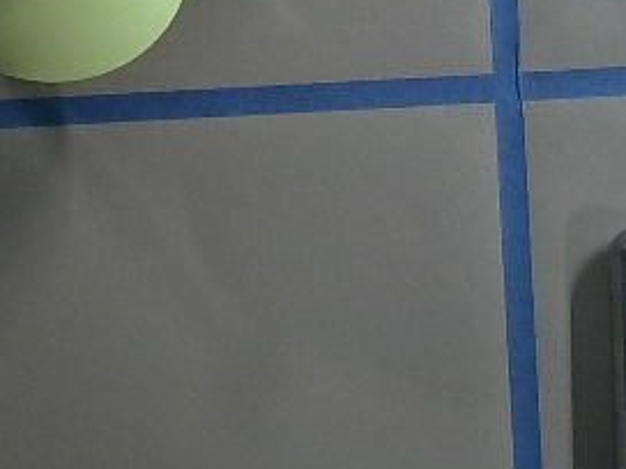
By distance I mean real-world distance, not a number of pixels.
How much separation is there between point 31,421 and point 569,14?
0.758 feet

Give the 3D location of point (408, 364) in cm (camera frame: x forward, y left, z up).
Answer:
(36.5, -3.3, -4.5)

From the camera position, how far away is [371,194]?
36.8cm

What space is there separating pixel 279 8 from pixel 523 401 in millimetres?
159

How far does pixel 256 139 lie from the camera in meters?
0.372

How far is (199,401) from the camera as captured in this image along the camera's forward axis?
372mm

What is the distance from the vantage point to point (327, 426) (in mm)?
367

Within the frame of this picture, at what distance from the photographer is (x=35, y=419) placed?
0.376m

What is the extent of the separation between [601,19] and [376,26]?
77 millimetres

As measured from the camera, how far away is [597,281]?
36.0cm

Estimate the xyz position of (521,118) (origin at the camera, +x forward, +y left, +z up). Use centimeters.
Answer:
(36.4, -7.1, 4.0)

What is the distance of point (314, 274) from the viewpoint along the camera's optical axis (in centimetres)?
36.9

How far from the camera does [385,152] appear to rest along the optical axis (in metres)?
0.368

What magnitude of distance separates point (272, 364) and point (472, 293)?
2.87 inches

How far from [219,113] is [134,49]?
0.272ft

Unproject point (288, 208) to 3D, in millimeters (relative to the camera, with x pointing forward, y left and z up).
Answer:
(370, 8, 9)

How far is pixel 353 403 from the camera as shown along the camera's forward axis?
14.44 inches

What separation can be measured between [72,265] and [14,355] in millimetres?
36
